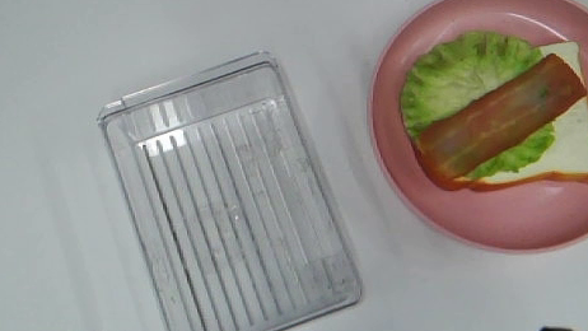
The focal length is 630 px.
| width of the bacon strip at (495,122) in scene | 4.3 centimetres |
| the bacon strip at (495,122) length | 12.9 centimetres |
